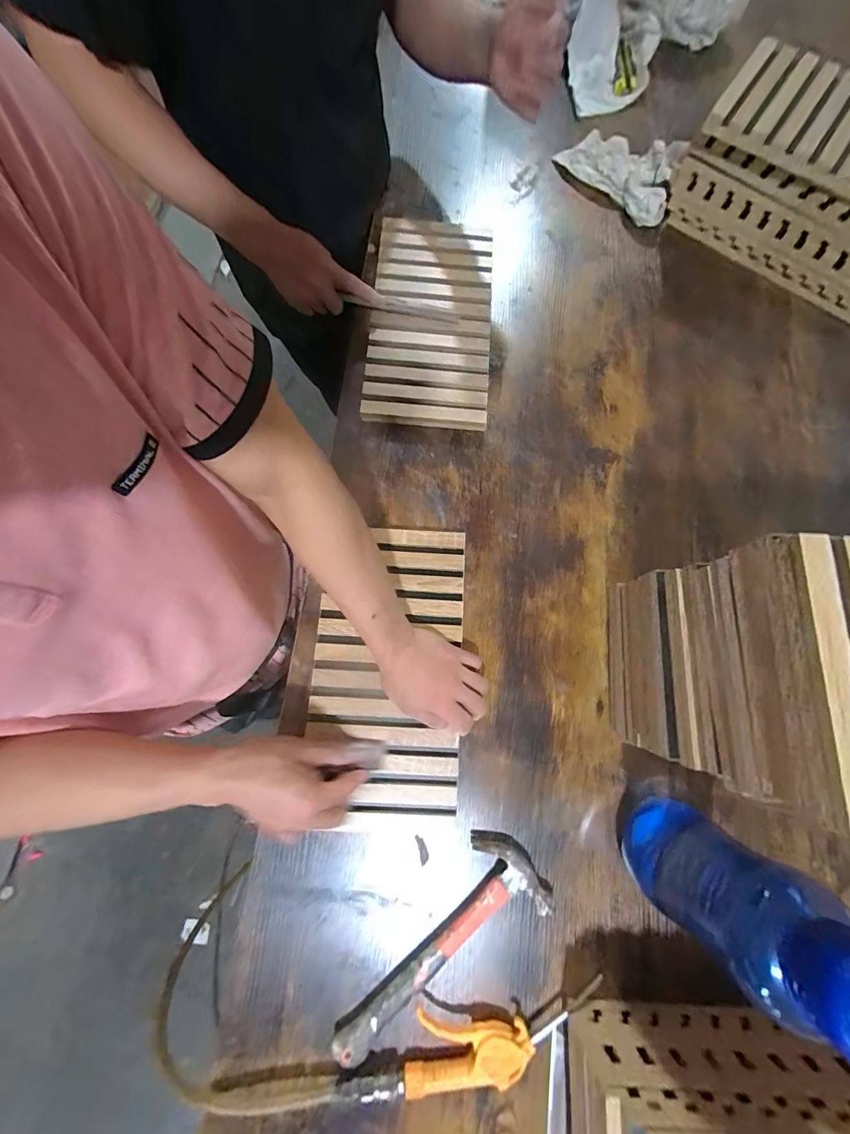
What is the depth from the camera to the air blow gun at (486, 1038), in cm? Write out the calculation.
Opposite edges: (336, 1093), (602, 975)
Actual size across the view ≈ 30.2 cm
Size in pixels = sqrt((602 - 336)^2 + (1093 - 975)^2) = 291 px
Focal length ≈ 400 px
Depth = focal length * actual size / size in pixels = 400 * 30.2 / 291 = 41.5 cm
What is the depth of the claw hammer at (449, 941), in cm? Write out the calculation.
Opposite edges: (330, 1051), (546, 880)
Actual size across the view ≈ 30.0 cm
Size in pixels = sqrt((546 - 330)^2 + (1051 - 880)^2) = 275 px
Depth = focal length * actual size / size in pixels = 400 * 30.0 / 275 = 43.6 cm
